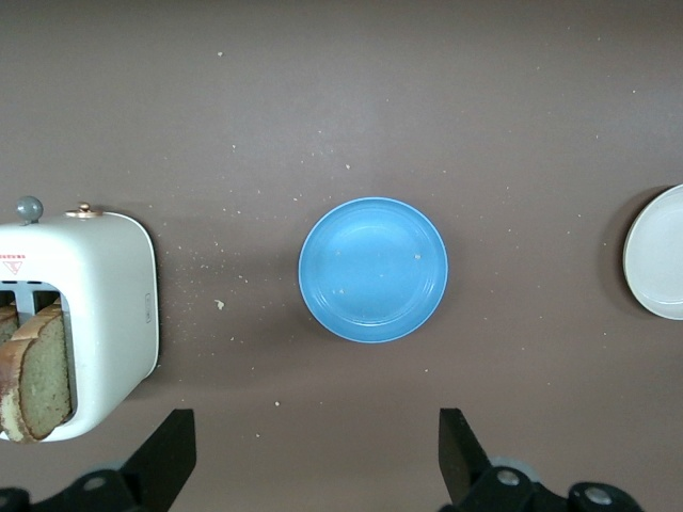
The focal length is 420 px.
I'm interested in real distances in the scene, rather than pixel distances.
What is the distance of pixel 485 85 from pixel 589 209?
22.8cm

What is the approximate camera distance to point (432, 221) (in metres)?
0.566

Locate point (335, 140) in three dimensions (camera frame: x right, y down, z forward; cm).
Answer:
(-1.2, -15.6, 53.7)

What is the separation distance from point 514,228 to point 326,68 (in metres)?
0.332

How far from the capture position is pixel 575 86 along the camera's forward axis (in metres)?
0.545

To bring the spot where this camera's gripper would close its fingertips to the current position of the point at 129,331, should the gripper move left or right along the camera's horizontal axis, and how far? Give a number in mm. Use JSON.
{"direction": "left", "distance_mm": 235}

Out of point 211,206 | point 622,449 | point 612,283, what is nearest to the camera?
point 211,206

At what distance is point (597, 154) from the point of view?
1.848ft

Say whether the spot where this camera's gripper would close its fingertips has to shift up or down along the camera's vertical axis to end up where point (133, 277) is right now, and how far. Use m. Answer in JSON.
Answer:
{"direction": "up", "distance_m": 0.042}

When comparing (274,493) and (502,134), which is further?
(274,493)

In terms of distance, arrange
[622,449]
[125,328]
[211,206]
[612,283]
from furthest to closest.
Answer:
[622,449] → [612,283] → [211,206] → [125,328]

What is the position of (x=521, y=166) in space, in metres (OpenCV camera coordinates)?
(0.240, -0.127, 0.560)

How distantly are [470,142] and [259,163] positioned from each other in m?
0.279

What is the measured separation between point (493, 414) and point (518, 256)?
245 mm

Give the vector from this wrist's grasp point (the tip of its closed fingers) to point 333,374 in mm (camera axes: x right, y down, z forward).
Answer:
(-6, 103, 433)

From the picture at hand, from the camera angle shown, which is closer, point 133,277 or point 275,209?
point 133,277

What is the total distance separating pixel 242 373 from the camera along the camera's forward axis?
1.927ft

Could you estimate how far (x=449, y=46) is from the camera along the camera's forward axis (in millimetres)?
525

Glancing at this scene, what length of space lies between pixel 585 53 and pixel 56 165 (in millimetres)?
699

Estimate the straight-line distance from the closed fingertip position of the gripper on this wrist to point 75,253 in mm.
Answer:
342

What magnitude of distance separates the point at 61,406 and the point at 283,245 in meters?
0.298

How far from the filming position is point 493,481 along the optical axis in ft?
0.335

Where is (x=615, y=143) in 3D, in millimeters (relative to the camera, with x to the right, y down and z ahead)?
(370, -160, 562)

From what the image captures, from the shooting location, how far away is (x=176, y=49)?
505mm

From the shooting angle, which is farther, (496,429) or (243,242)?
(496,429)

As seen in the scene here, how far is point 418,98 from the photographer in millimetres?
535

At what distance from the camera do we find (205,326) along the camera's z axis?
571mm
